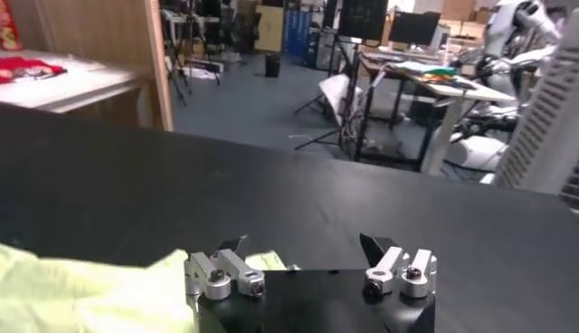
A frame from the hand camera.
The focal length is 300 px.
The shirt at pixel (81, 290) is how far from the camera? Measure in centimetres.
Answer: 26.6 cm
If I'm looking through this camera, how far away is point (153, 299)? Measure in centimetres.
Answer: 26.4 cm
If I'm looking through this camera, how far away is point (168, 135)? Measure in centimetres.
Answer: 61.6 cm
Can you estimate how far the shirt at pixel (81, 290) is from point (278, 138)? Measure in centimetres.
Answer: 250.6 cm
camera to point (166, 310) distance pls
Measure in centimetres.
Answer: 25.6 cm
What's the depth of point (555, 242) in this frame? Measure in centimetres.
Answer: 41.9 cm
